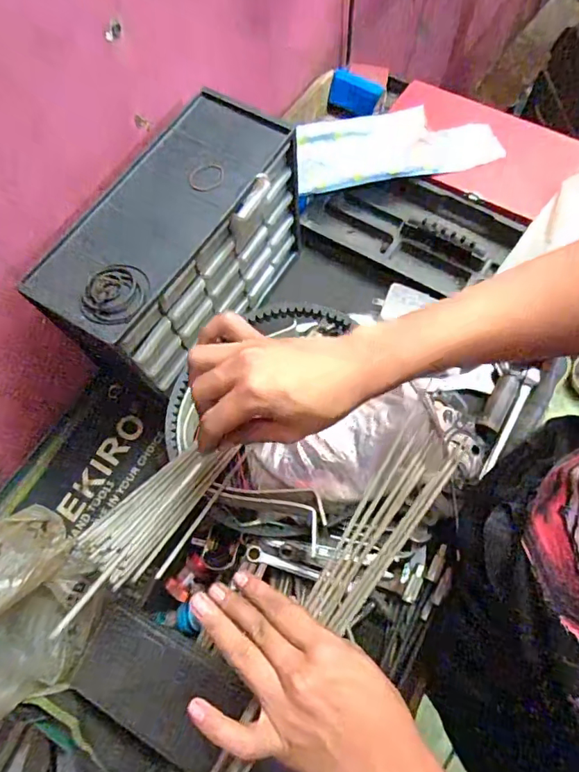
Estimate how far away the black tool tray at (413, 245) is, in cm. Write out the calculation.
Opposite edges: (315, 197), (497, 269)
Physical size ≈ 28.1 cm
Size in the image = √((497 − 315)² + (269 − 197)²) = 196 px
Focal length ≈ 480 px
Depth = focal length × physical size ÷ size in the image = 480 × 28.1 ÷ 196 = 68.8 cm
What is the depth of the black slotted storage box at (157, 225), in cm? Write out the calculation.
Opposite edges: (290, 128), (83, 349)
Physical size ≈ 34.8 cm
Size in the image = √((290 − 83)² + (349 − 128)²) = 303 px
Depth = focal length × physical size ÷ size in the image = 480 × 34.8 ÷ 303 = 55.1 cm
